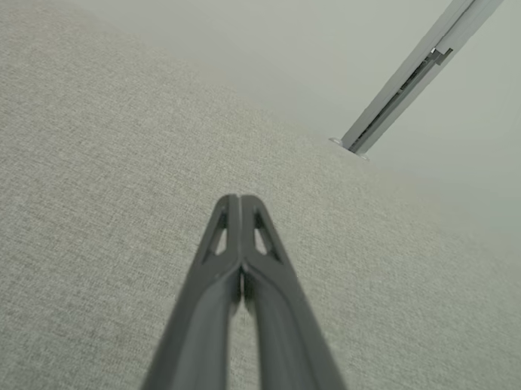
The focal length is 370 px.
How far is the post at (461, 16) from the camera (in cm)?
68.2
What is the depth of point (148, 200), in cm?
22.8
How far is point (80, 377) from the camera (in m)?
0.147
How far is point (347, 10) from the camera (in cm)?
67.6
